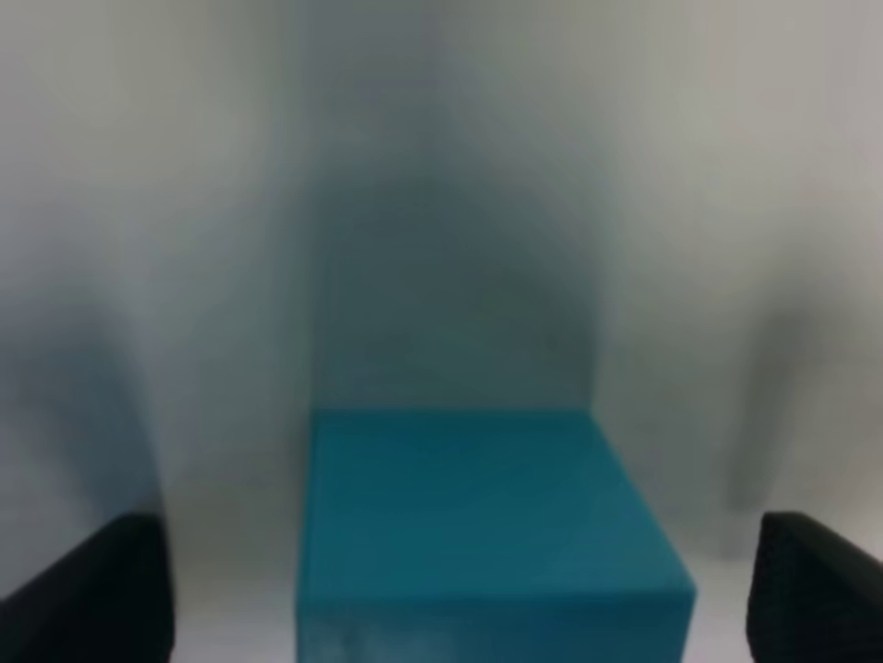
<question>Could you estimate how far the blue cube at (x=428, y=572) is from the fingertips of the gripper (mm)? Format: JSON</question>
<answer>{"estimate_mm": 33}</answer>
